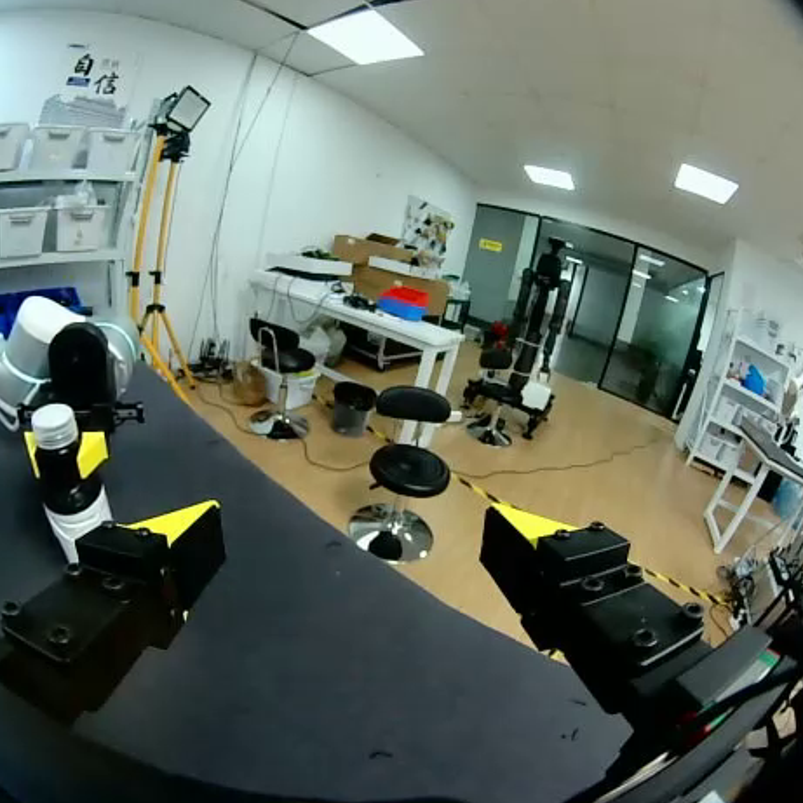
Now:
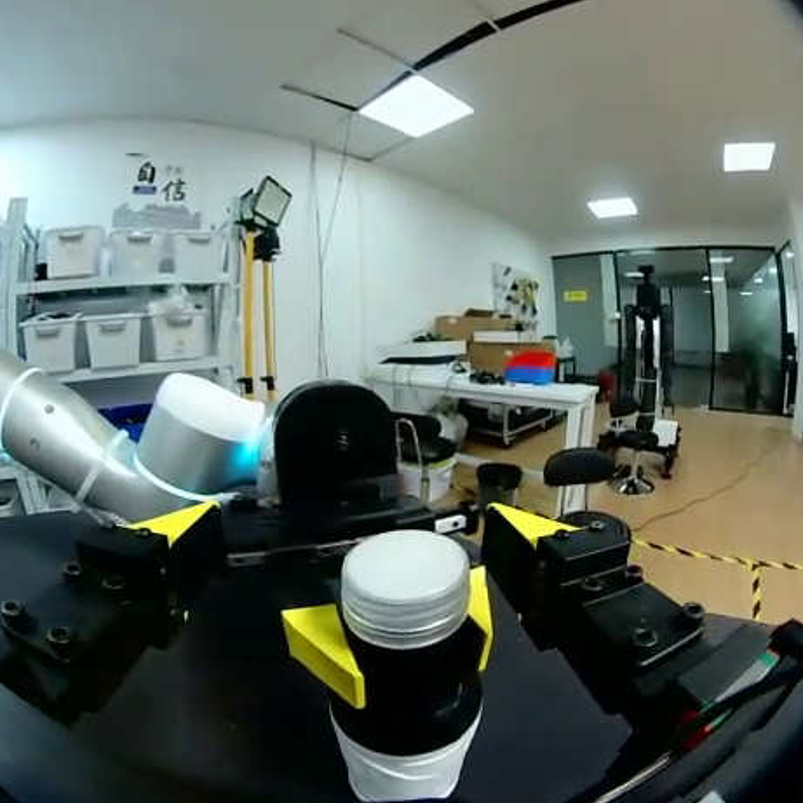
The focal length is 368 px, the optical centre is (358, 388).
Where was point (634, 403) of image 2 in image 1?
[510, 360]
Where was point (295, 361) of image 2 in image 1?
[186, 258]
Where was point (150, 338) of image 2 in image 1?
[54, 230]
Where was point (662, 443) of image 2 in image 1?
[528, 404]
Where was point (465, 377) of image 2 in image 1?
[340, 298]
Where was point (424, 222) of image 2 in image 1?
[348, 143]
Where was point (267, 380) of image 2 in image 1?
[155, 274]
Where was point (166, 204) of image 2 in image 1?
[95, 97]
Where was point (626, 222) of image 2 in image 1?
[561, 194]
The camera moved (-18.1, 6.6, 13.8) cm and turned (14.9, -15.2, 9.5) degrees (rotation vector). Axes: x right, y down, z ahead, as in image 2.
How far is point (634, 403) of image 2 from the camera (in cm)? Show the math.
Match in image 1: (510, 360)
Lens distortion: too large to triangulate
Depth by eye ≈ 199.2 cm
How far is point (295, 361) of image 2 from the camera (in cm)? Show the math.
Match in image 1: (186, 258)
Lens distortion: too large to triangulate
Depth by eye ≈ 232.8 cm
